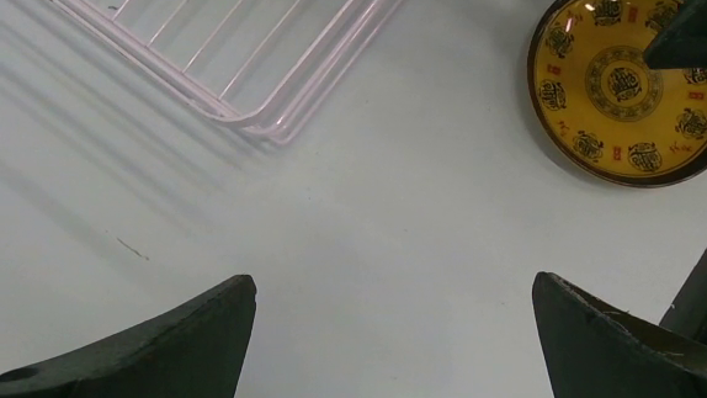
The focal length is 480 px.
How far would the fingers have to move in a straight line to touch the yellow round saucer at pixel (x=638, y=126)?
Answer:
That's about 0.263 m.
